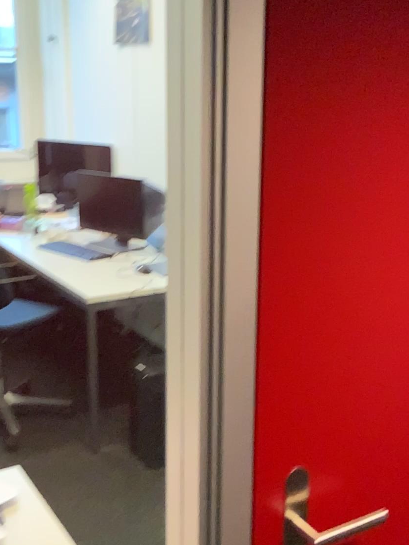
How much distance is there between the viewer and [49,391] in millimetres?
4043

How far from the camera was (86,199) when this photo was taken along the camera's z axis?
14.4 feet

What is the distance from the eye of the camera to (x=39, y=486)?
128 inches

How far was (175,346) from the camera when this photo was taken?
962 mm

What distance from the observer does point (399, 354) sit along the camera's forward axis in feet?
3.70

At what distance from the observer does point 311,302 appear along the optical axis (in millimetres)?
1009

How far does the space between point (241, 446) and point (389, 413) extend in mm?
263

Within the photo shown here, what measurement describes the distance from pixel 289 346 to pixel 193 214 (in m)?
0.23

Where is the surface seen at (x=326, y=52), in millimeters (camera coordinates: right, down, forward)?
(147, -267, 938)

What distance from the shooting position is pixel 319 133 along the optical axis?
0.96 meters

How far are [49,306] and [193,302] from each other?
275cm

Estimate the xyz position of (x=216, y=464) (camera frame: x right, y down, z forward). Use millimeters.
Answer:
(15, 245, 998)

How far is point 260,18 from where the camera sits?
885mm

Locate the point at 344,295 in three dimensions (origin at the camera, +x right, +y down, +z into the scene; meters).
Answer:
(0.19, 0.03, 1.04)

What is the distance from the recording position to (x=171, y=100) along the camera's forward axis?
3.05 ft
